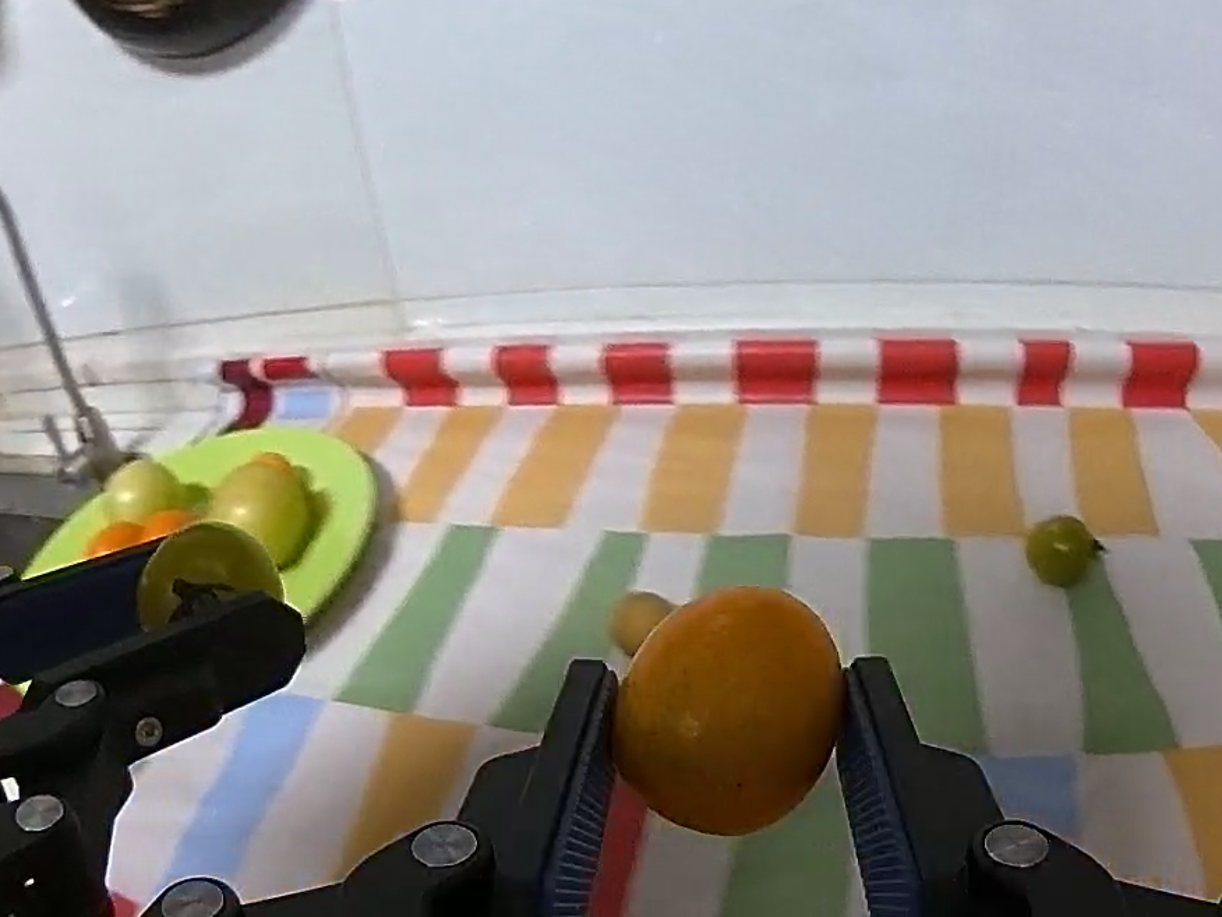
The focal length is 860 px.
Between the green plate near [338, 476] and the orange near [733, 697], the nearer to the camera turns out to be the orange.
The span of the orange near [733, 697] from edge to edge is 2.8 centimeters.
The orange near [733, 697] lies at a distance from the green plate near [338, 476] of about 37.1 centimeters.
